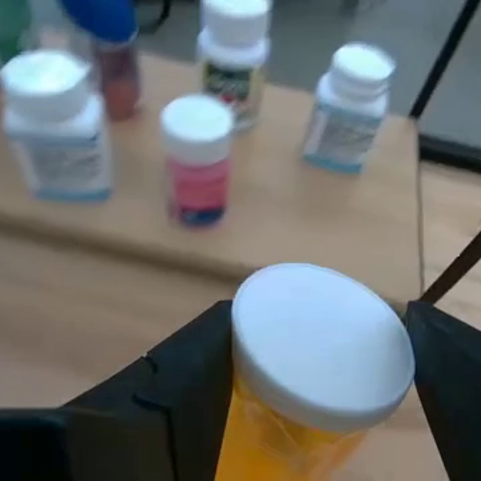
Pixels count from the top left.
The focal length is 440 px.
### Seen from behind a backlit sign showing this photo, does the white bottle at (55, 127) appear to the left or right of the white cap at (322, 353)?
right

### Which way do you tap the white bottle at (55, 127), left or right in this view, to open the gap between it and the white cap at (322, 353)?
left

